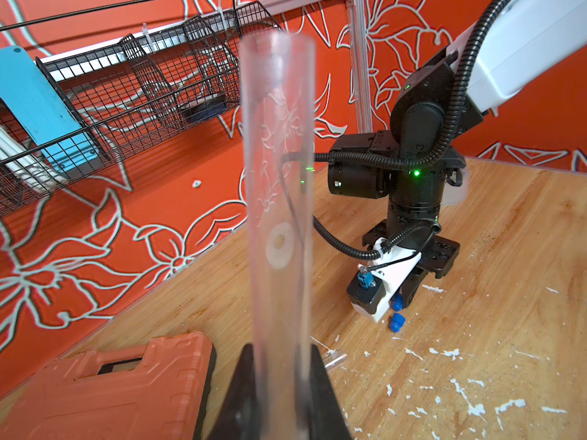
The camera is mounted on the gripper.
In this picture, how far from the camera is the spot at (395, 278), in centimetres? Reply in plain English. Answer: The distance from the camera to the spot at (395, 278) is 29 centimetres.
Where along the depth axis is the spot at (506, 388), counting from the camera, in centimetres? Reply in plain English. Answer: Along the camera's viewing axis, the spot at (506, 388) is 28 centimetres out.
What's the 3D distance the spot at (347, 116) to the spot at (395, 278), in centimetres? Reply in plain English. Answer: The Euclidean distance from the spot at (347, 116) to the spot at (395, 278) measures 67 centimetres.
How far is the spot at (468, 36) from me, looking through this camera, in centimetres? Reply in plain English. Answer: Seen from the camera, the spot at (468, 36) lies at a depth of 19 centimetres.
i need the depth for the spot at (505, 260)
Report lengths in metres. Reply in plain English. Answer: From the lens, the spot at (505, 260) is about 0.40 metres away.
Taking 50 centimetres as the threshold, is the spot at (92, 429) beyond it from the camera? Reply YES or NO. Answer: NO.
